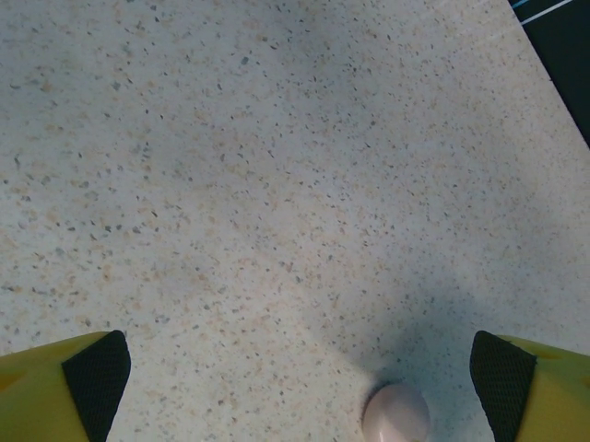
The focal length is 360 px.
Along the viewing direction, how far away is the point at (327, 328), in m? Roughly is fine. 0.22 meters
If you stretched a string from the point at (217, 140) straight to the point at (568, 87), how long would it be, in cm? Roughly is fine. 37 centimeters
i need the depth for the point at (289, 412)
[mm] 211 millimeters
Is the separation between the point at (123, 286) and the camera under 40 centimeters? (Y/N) Y
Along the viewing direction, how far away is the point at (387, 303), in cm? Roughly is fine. 25 centimeters
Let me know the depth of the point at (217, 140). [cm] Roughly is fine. 19 centimeters
